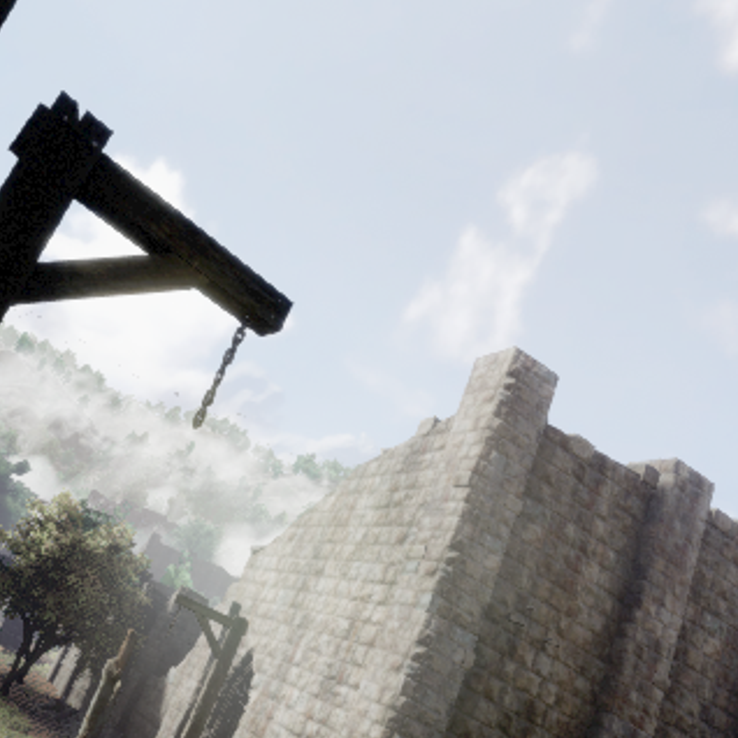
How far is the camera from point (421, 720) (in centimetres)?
1395

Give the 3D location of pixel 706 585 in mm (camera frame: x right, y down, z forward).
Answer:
(7764, 5278, 18998)

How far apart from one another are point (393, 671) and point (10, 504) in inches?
2437

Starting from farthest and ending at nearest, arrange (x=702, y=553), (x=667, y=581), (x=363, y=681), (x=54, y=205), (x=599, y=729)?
1. (x=702, y=553)
2. (x=667, y=581)
3. (x=599, y=729)
4. (x=363, y=681)
5. (x=54, y=205)

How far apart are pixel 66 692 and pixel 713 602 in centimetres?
2756

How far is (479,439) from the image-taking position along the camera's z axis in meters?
16.2

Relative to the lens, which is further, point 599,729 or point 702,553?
point 702,553

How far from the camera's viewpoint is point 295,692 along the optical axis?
17.1m

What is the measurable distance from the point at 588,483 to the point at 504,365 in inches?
135

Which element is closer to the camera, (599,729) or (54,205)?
(54,205)

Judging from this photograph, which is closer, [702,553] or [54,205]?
[54,205]

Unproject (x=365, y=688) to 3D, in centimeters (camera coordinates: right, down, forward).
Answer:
(-10, 646, 1462)

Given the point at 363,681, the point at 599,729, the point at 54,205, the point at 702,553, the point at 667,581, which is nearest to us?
the point at 54,205

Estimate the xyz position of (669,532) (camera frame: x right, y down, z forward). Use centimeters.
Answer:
(660, 384, 1814)

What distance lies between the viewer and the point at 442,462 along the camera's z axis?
16.9 meters

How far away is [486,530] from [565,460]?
119 inches

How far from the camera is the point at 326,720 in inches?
611

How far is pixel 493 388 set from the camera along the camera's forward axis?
16.8 m

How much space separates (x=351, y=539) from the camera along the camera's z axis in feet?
62.2

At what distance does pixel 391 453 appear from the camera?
1965 cm

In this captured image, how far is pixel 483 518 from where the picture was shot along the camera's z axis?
15.6 m

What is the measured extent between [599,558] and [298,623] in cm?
738

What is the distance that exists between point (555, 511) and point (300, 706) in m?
7.26
